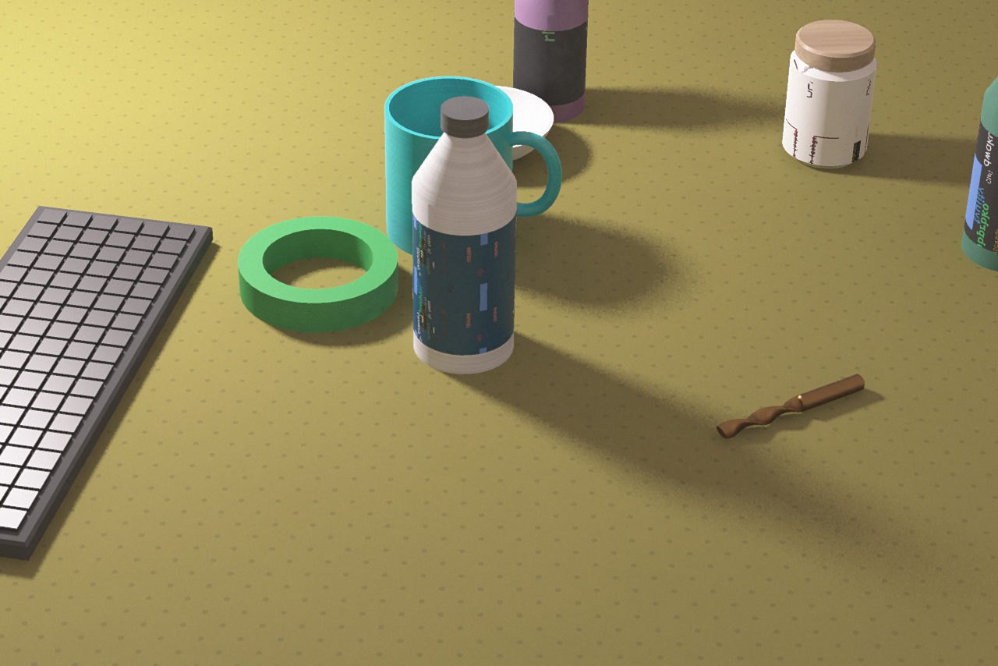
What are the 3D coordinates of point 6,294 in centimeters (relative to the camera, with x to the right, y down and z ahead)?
(-33.1, -2.6, 154.2)

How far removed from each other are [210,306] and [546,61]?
35.2cm

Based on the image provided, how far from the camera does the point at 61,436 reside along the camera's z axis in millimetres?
1415

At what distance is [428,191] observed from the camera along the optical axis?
4.722 feet

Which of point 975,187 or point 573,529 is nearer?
point 573,529

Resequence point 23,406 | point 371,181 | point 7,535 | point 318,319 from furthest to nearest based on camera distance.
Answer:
point 371,181
point 318,319
point 23,406
point 7,535

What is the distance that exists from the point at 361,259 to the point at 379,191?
0.341 feet

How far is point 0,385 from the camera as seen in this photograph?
1.46 meters

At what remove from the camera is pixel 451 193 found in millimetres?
1432

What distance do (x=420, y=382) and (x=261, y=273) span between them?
145 mm

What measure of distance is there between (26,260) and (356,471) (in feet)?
1.04

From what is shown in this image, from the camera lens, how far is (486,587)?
1330 mm

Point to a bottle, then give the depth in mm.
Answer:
(464, 246), 1447 mm

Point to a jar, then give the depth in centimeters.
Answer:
(829, 93), 168.3 centimeters

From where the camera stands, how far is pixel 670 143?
5.757 ft

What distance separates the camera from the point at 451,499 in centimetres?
139.6

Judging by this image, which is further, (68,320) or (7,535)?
(68,320)

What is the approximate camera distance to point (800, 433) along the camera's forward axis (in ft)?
4.77

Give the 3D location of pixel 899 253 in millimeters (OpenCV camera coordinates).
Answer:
(284, -56, 1630)
